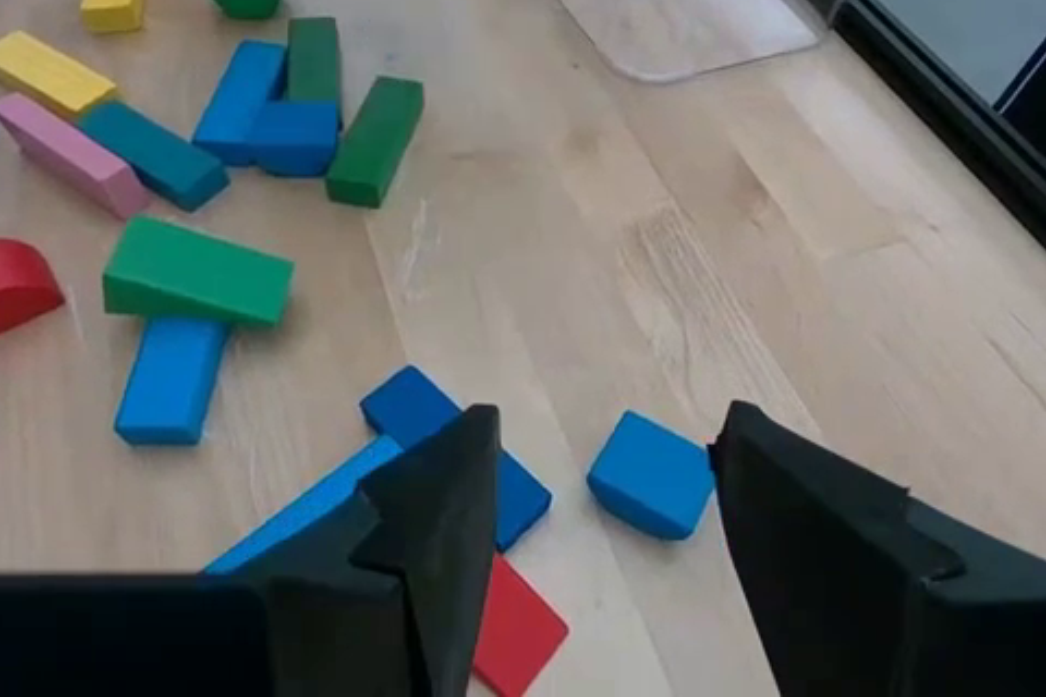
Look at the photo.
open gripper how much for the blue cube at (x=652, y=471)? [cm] Roughly 4cm
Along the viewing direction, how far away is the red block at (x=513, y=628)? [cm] Roughly 22cm
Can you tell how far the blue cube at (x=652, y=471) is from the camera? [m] Roughly 0.24m
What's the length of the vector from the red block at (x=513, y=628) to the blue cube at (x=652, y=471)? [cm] Roughly 7cm
